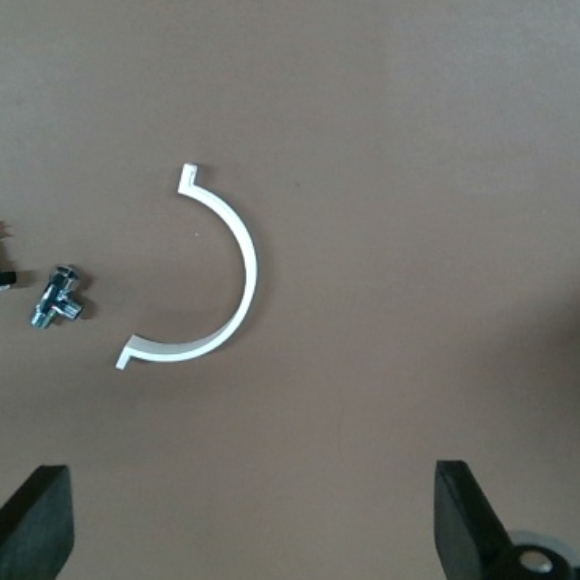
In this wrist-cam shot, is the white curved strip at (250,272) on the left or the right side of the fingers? left
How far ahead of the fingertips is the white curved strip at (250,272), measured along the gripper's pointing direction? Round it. around 38 cm
